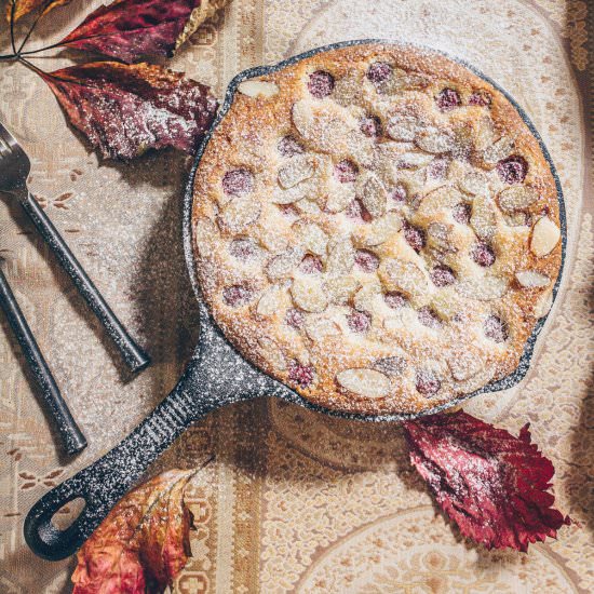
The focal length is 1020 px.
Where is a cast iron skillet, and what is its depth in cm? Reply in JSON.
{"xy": [211, 385], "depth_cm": 45.9}
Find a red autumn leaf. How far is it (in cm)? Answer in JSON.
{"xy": [133, 107], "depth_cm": 49.5}
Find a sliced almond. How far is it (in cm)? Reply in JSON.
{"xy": [364, 382], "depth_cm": 45.3}
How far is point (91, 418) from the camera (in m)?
0.51
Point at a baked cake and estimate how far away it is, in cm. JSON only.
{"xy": [377, 229], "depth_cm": 45.8}
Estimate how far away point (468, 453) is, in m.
0.49
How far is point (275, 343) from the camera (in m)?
0.45
